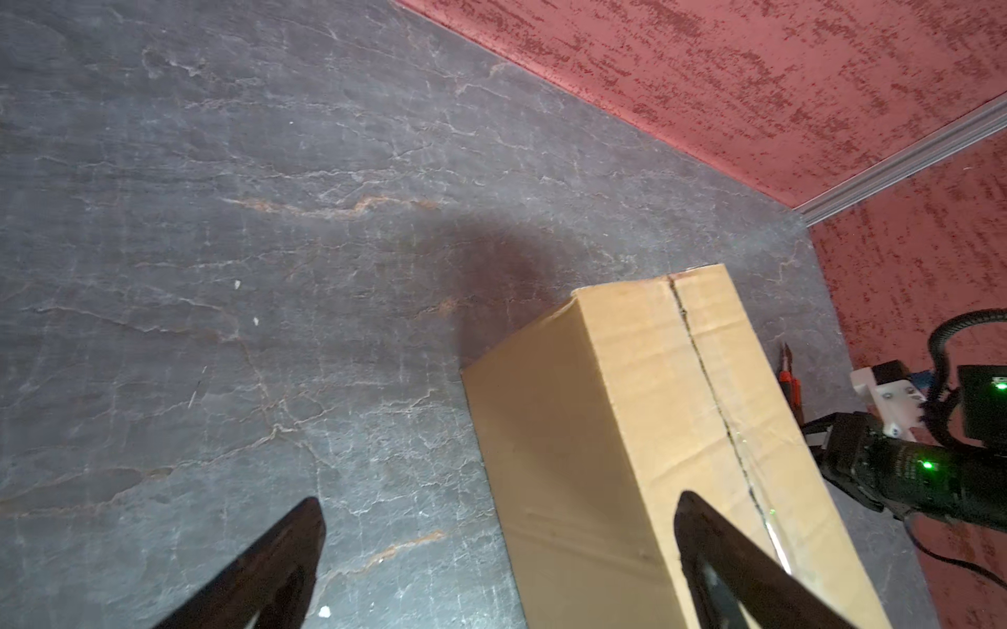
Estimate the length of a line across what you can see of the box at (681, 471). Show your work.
Physical span: about 19.9 cm
Edges: (500, 521), (802, 439)
Span in the image = sqrt((802 - 500)^2 + (521 - 439)^2) = 313 px
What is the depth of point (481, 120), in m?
0.416
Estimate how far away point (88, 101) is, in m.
0.253
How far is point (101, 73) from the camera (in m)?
0.262
